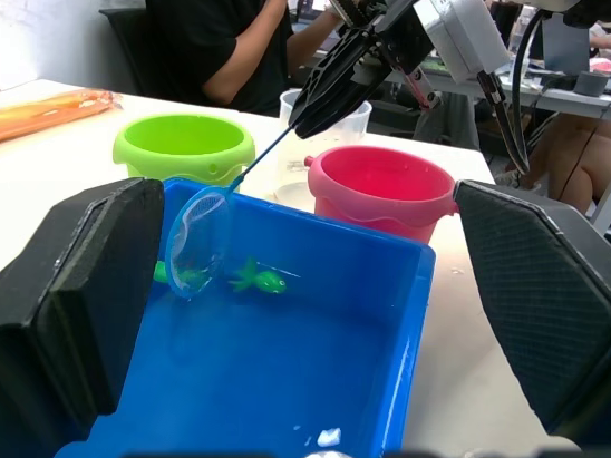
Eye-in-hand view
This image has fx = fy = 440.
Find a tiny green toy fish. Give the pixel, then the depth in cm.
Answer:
(259, 279), 33cm
